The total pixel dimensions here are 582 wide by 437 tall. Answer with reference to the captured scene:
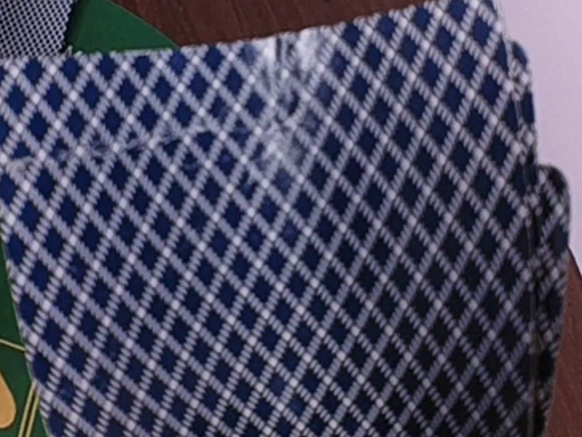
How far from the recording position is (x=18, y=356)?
237 millimetres

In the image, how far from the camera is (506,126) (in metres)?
0.055

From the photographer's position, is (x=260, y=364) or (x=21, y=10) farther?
(x=21, y=10)

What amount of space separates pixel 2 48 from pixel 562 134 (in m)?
0.439

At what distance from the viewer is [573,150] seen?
1.414 ft

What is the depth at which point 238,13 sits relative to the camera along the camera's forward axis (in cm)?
35.6

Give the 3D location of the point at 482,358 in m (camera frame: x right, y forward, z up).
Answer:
(0.022, 0.058, -0.016)

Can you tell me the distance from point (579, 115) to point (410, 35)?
43.6 centimetres

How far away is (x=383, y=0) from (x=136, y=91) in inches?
16.75

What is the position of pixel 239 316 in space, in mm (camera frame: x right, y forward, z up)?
(-5, 58, -11)

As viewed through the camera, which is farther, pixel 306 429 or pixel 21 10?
pixel 21 10

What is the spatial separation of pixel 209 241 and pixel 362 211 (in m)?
0.017

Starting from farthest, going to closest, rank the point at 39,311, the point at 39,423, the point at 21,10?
the point at 21,10, the point at 39,423, the point at 39,311

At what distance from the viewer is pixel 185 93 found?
55 millimetres

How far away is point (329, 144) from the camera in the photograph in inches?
2.23

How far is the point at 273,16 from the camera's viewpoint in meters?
0.369

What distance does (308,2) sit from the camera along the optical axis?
38.9 centimetres

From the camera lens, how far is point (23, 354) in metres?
0.239

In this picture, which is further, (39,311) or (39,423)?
(39,423)

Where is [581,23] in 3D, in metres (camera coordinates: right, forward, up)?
(0.241, 0.383, 0.157)

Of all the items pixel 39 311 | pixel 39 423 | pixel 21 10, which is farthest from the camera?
pixel 21 10

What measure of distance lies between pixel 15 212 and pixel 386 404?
0.045 meters

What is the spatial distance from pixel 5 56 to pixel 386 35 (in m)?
0.282
